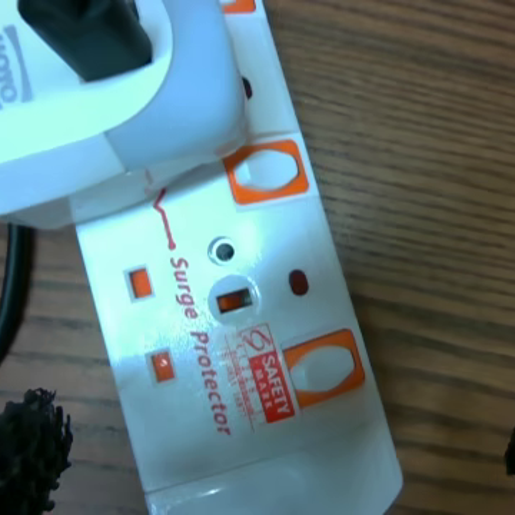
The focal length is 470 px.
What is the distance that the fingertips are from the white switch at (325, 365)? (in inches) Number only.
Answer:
1
